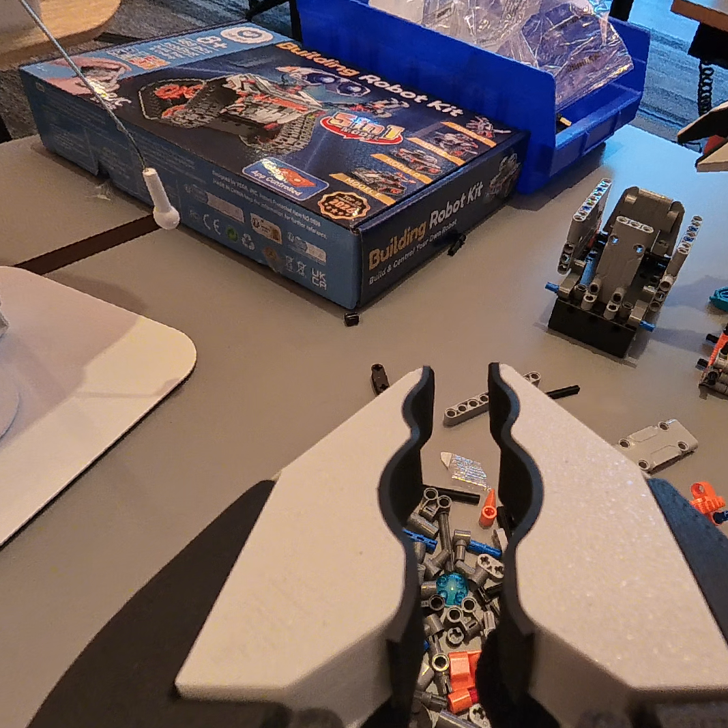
The depth of point <370, 392> is thirteen inches.
The model at <617, 263> has a depth from the camera of thirteen inches.
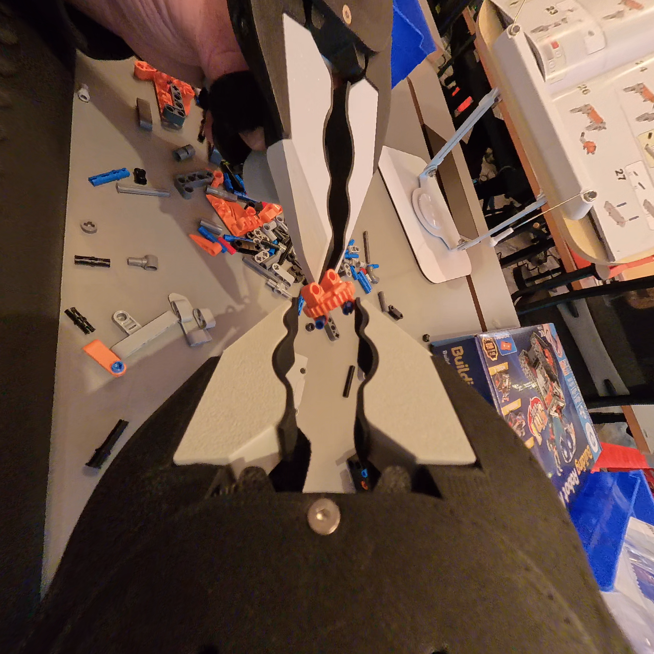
The depth of the white stand at <435, 226> is seventeen inches.
Point <230, 36> has a depth from the camera of five inches.
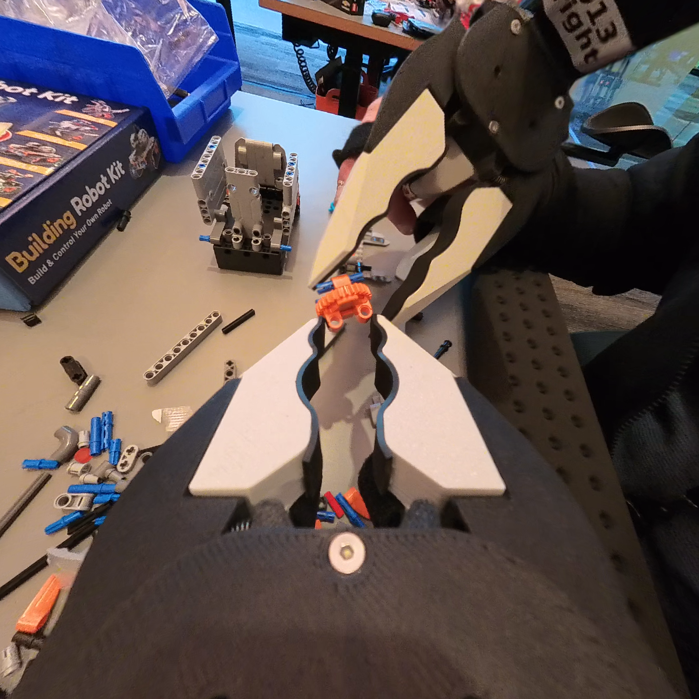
The depth of the black axle at <238, 321> is nine inches.
The blue bin at <113, 75> has a depth from the camera of eleven inches.
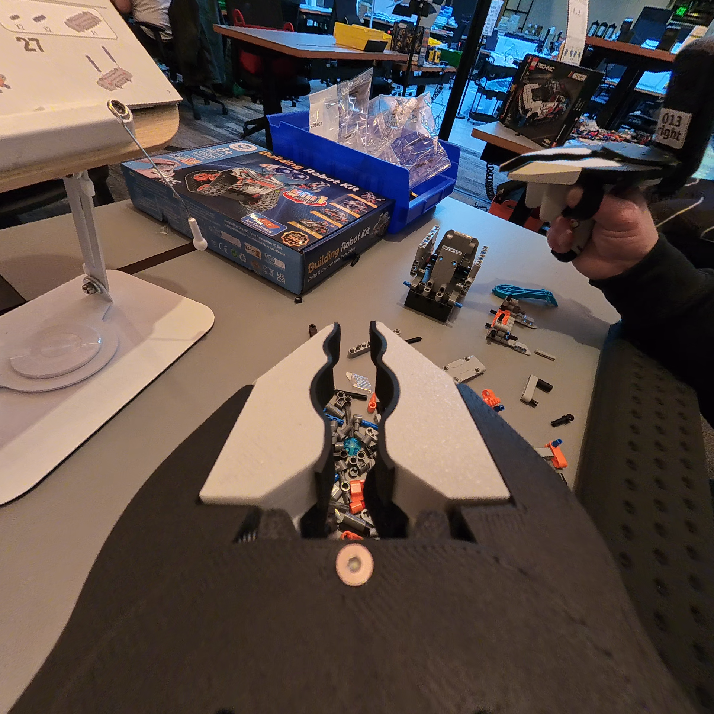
The depth of the blue bin at <347, 170> is nineteen inches.
Point <434, 295> has a depth from the camera of fifteen inches.
